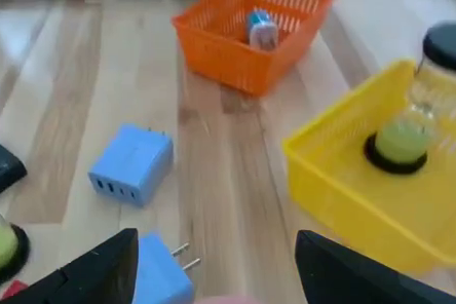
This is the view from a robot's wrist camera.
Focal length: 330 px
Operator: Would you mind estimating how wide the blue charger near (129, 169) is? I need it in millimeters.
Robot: 49 millimeters
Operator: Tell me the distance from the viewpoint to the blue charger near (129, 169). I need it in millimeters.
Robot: 244 millimeters
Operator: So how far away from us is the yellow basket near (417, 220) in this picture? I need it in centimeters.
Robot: 23.7 centimeters
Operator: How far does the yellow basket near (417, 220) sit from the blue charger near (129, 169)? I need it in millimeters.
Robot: 211 millimeters
